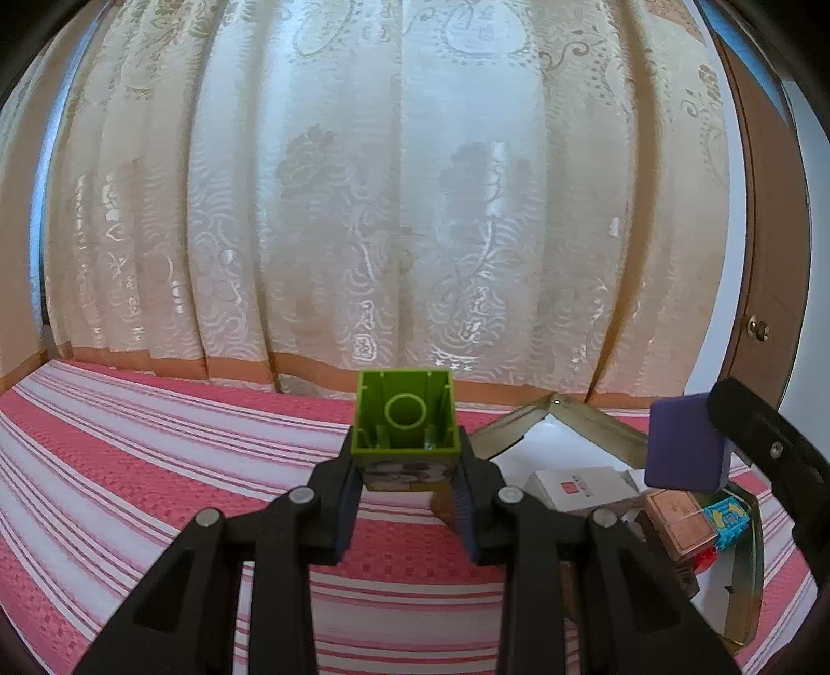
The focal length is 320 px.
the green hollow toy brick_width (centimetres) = 3.1
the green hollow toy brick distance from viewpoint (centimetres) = 9.6
